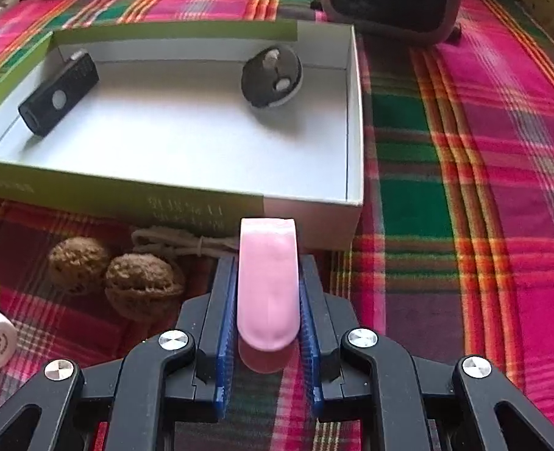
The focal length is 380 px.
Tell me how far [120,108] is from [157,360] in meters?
0.198

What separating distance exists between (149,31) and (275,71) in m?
0.107

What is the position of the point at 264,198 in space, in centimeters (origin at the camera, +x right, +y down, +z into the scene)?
(-0.5, -1.0, 13.9)

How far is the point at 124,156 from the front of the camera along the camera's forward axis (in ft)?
0.655

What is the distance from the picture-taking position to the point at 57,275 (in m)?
0.135

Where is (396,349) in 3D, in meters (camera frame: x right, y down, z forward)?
(0.027, 0.029, 0.080)

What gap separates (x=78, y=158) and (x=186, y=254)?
0.103 metres

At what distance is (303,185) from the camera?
186 millimetres

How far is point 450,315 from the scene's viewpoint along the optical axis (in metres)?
0.148

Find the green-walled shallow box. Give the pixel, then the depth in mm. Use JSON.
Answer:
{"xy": [94, 191], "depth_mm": 154}

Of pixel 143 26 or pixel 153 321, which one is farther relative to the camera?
pixel 143 26

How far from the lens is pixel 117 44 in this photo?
24.4cm

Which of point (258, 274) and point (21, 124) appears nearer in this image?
point (258, 274)

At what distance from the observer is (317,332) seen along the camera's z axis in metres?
0.087

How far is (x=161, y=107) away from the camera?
0.733ft

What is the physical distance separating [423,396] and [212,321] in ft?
0.172

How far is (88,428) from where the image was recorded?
0.224 ft

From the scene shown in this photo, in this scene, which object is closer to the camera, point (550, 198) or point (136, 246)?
point (136, 246)
